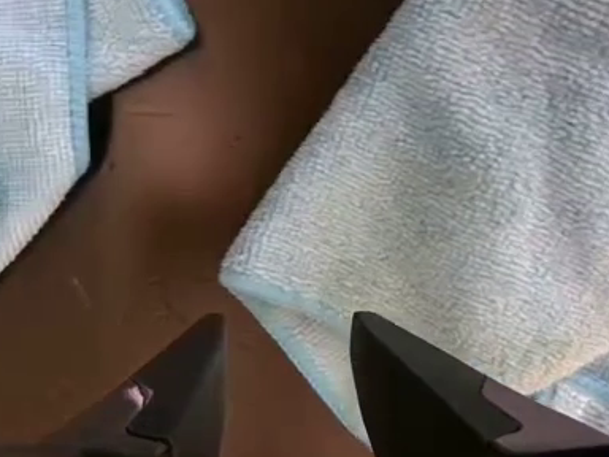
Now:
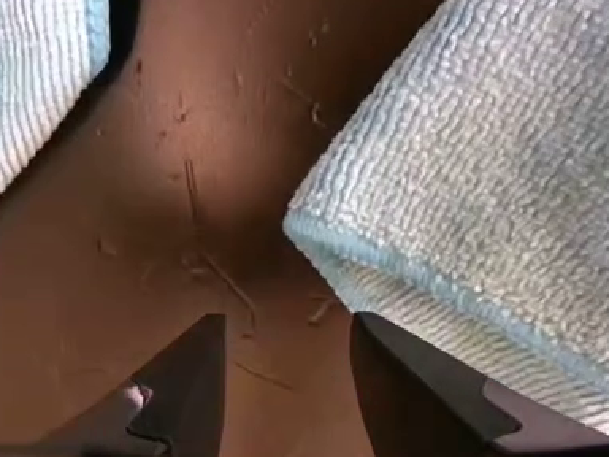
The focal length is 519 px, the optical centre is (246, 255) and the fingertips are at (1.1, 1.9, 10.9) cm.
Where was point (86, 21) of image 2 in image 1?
[72, 143]
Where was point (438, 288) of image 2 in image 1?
[329, 318]
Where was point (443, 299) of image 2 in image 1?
[334, 326]
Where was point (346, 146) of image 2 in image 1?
[257, 223]
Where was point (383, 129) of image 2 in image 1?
[281, 210]
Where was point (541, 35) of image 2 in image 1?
[377, 148]
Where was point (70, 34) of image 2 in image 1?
[61, 152]
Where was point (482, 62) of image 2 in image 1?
[342, 166]
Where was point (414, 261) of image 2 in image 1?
[311, 300]
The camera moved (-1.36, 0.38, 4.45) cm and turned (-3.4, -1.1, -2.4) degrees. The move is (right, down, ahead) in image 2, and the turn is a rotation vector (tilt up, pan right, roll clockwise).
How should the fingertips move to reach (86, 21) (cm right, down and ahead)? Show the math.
Same point in image 1: (72, 143)
Lens distortion: small
Without the rotation = (72, 143) rotated by (3.4, 1.1, 2.4) degrees = (86, 104)
Shift in y = 104 - 21 = 83 px
Pixels from centre = 104 - 255 = -151 px
Depth = (focal length * move down - pixels from centre * move ahead) / shift = (519 * 0.38 - (-151) * 4.45) / 83 = (197.22 - (-671.95)) / 83 = 869.17 / 83 = 10.5 cm
Right of the camera = (x - centre x) * depth / focal length = (86 - 246) * 10.5 / 519 = -3.2 cm
Down from the camera = (y - centre y) * depth / focal length = (21 - 255) * 10.5 / 519 = -4.7 cm
Offset = (right, down, depth) - fingertips = (-3.2, -4.7, 10.5) - (1.1, 1.9, 10.9) = (-4.3, -6.6, -0.4) cm
Between the fingers? no
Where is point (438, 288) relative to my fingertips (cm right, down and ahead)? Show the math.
Same point in image 1: (329, 318)
Lens distortion: small
Without the rotation = (329, 318) rotated by (3.4, 1.1, 2.4) degrees = (337, 291)
Shift in x = 337 - 438 = -101 px
Pixels from centre = 337 - 246 = 91 px
Depth = (focal length * move right - pixels from centre * move ahead) / shift = (519 * (-1.36) - 91 * 4.45) / (-101) = (-705.84 - 404.95) / (-101) = -1110.79 / (-101) = 11.0 cm
Right of the camera = (x - centre x) * depth / focal length = (438 - 246) * 11.0 / 519 = 4.1 cm
Down from the camera = (y - centre y) * depth / focal length = (288 - 255) * 11.0 / 519 = 0.7 cm
Offset = (right, down, depth) - fingertips = (4.1, 0.7, 11.0) - (1.1, 1.9, 10.9) = (3.0, -1.2, 0.1) cm
Between the fingers? maybe
